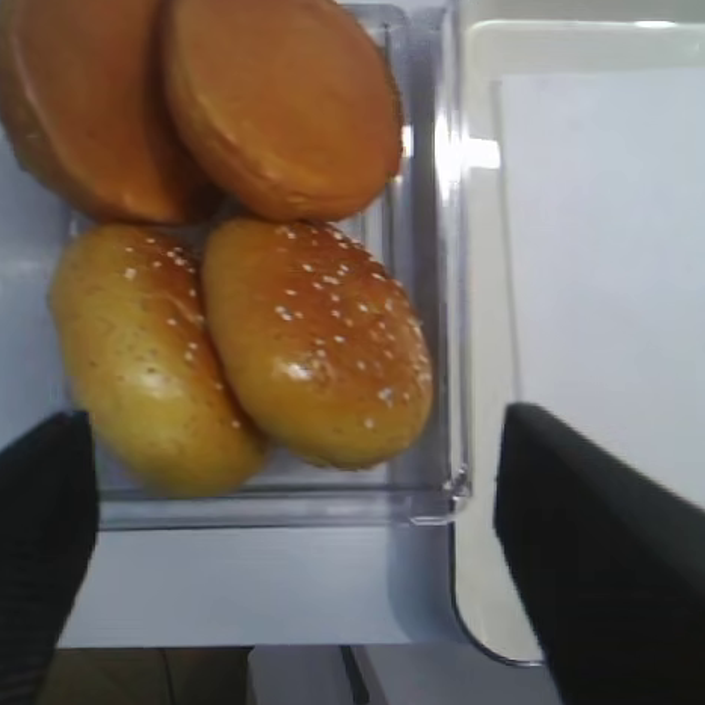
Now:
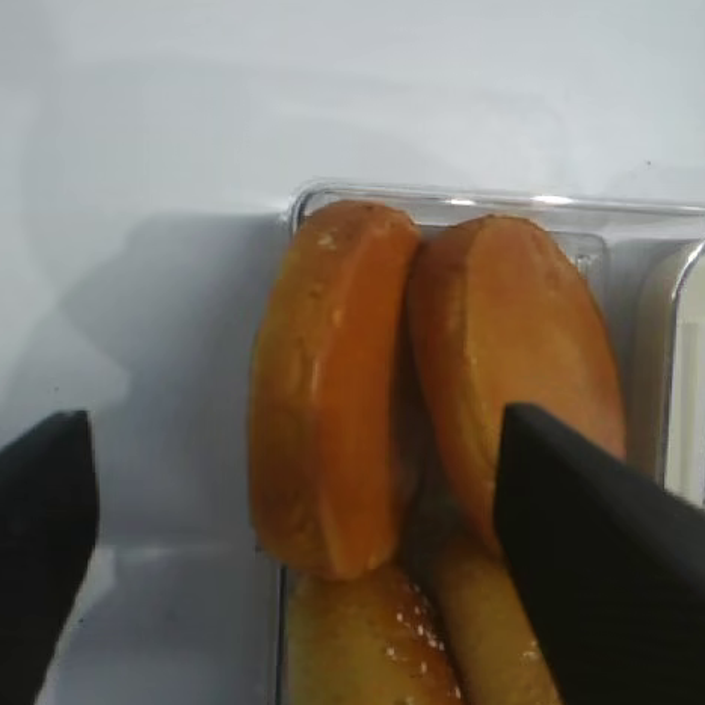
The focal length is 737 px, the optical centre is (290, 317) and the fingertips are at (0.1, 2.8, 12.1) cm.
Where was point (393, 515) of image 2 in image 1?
[165, 185]
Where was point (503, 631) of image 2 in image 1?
[233, 252]
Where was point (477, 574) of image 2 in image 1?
[228, 224]
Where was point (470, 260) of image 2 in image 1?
out of view
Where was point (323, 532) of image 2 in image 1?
[42, 124]
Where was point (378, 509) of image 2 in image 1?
[130, 159]
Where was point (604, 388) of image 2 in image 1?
[375, 104]
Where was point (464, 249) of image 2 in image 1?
out of view
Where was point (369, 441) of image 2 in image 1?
[111, 90]
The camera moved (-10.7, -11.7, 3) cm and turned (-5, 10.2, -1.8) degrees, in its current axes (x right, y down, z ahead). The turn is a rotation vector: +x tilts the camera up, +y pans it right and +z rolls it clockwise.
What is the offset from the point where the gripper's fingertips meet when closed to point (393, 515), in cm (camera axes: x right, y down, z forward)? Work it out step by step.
Match in image 1: (165, 185)
Lens distortion: small
With the camera's turn undone = (165, 185) rotated by (5, -10.2, 1.8) degrees = (26, 103)
Shift in y = 103 - 515 = -412 px
Pixels from centre = 103 - 317 = -214 px
Depth = (focal length * move down - pixels from centre * move ahead) / shift = (737 * (-11.7) - (-214) * 3) / (-412) = (-8622.9 - (-642)) / (-412) = -7980.9 / (-412) = 19.4 cm
Right of the camera = (x - centre x) * depth / focal length = (393 - 290) * 19.4 / 737 = 2.7 cm
Down from the camera = (y - centre y) * depth / focal length = (515 - 317) * 19.4 / 737 = 5.2 cm
Offset = (right, down, depth) - fingertips = (2.7, 5.2, 19.4) - (0.1, 2.8, 12.1) = (2.6, 2.4, 7.3) cm
Would closing now pinch that exact spot? no
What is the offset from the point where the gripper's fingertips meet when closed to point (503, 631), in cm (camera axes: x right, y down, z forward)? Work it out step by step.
Match in image 1: (233, 252)
Lens distortion: small
With the camera's turn undone = (233, 252) rotated by (5, -10.2, 1.8) degrees = (99, 179)
Shift in y = 179 - 631 = -452 px
Pixels from centre = 179 - 317 = -138 px
Depth = (focal length * move down - pixels from centre * move ahead) / shift = (737 * (-11.7) - (-138) * 3) / (-452) = (-8622.9 - (-414)) / (-452) = -8208.9 / (-452) = 18.2 cm
Right of the camera = (x - centre x) * depth / focal length = (503 - 290) * 18.2 / 737 = 5.3 cm
Down from the camera = (y - centre y) * depth / focal length = (631 - 317) * 18.2 / 737 = 7.8 cm
Offset = (right, down, depth) - fingertips = (5.3, 7.8, 18.2) - (0.1, 2.8, 12.1) = (5.2, 5.0, 6.1) cm
Would closing now pinch that exact spot? no
